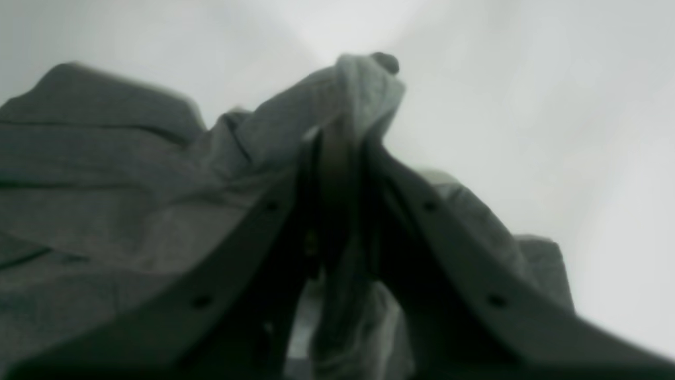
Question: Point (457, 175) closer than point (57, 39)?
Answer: yes

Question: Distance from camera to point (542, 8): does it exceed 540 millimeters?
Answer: no

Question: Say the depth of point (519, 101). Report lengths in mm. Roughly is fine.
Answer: 272 millimeters

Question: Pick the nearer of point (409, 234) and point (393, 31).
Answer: point (409, 234)

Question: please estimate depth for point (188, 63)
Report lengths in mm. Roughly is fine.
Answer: 330 millimeters

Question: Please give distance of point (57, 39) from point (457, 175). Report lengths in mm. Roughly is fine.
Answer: 406 millimeters

